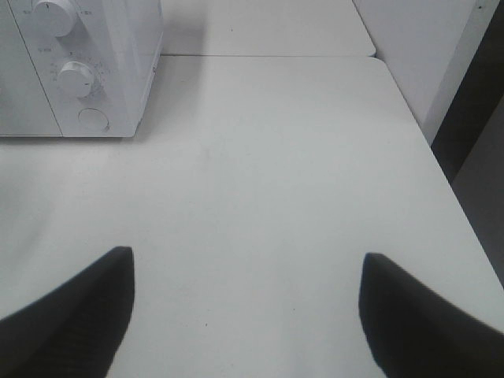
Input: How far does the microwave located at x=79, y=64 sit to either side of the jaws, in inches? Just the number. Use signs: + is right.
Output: -7.3
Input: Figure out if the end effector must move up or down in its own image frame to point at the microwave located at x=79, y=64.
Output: up
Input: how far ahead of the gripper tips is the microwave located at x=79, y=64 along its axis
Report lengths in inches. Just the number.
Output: 14.0
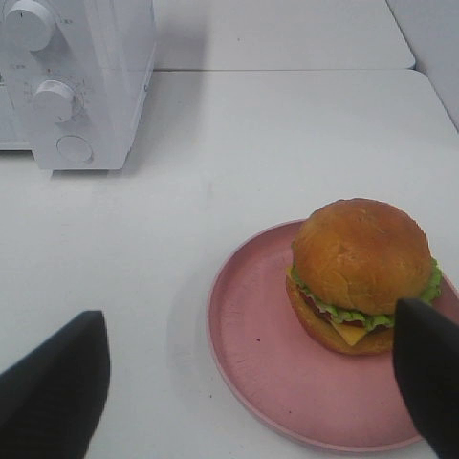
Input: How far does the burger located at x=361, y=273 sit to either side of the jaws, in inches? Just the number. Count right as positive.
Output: 3.2
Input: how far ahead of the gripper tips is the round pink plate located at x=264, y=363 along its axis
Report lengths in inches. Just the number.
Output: 8.5
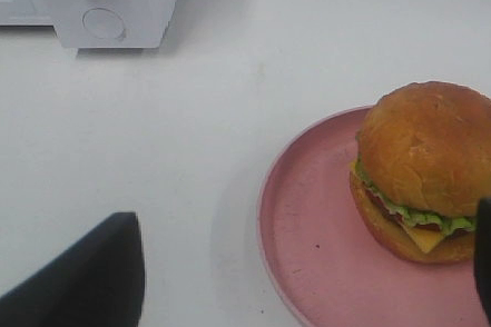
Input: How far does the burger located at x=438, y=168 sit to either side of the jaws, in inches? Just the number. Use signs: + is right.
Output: 3.2
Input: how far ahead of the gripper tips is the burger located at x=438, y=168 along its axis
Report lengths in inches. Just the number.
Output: 7.9
